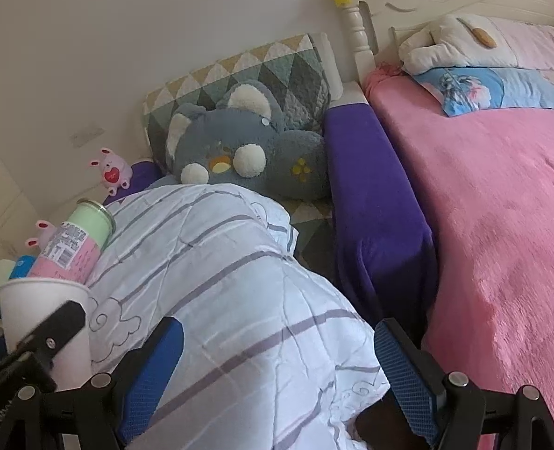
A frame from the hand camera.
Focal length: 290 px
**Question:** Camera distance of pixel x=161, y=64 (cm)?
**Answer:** Roughly 98.1 centimetres from the viewpoint.

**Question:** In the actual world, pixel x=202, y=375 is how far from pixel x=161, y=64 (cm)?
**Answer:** About 119.8 centimetres.

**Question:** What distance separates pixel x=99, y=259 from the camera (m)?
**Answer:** It's roughly 0.309 metres from the lens.

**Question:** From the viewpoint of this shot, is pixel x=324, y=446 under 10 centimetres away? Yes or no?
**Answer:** no

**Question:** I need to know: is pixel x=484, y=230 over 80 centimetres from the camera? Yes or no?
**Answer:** no

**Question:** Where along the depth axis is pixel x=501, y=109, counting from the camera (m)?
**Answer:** Somewhere near 0.541 metres.

